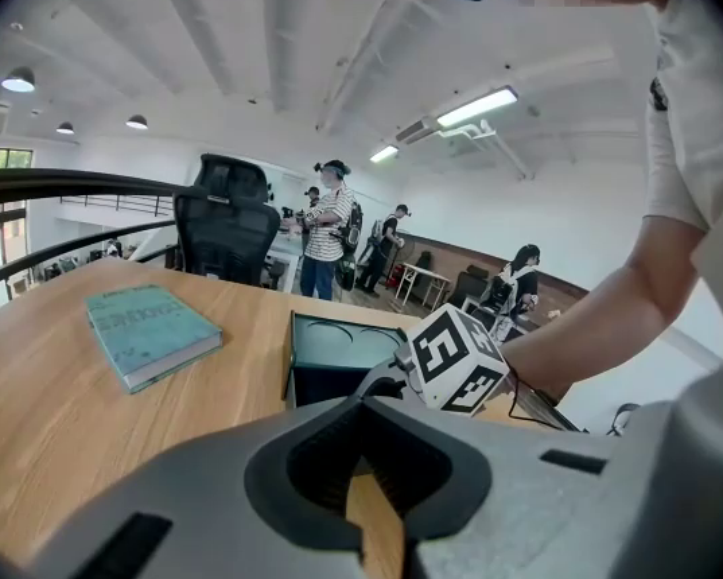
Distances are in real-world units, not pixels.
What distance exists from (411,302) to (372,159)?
3.38m

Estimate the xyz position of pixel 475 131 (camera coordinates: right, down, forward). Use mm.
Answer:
(1459, -2029, 2050)

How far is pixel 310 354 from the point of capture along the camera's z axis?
27.2cm

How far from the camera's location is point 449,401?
144mm

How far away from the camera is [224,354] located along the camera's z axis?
0.953 feet

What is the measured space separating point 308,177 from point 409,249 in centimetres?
336.4

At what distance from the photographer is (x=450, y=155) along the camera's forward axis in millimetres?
3571

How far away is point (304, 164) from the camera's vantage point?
16.253 ft

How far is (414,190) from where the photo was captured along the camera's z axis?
203.36 inches

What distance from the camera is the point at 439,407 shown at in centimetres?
14.4

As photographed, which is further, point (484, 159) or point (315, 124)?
point (315, 124)

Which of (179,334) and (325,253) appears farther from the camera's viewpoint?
(325,253)

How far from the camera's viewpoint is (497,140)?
6.697ft

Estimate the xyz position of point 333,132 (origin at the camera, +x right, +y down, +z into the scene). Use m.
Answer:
(-0.719, -4.182, 4.656)

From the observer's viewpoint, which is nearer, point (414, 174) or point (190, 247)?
point (190, 247)

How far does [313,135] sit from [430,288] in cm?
496.9

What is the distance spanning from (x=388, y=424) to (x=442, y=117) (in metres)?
3.32
